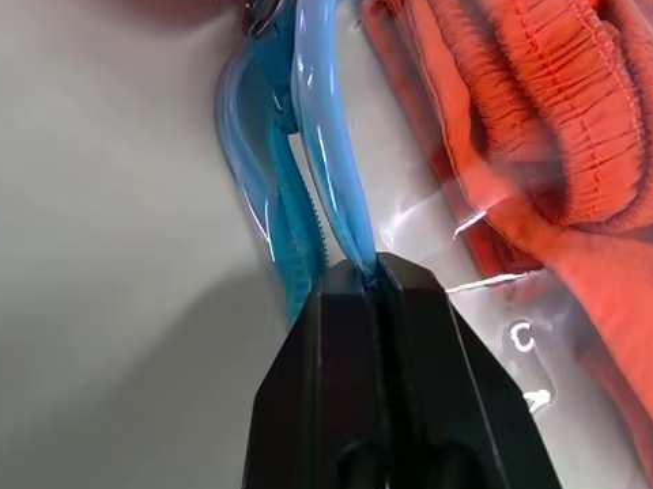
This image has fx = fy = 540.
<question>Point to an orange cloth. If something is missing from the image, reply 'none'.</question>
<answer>(601, 146)</answer>
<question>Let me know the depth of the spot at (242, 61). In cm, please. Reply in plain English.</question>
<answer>11.0 centimeters from the camera.</answer>
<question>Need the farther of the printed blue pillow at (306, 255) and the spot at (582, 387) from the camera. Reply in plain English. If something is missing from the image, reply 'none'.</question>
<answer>none</answer>
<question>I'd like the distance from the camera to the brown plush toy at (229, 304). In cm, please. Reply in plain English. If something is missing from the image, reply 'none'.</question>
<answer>none</answer>
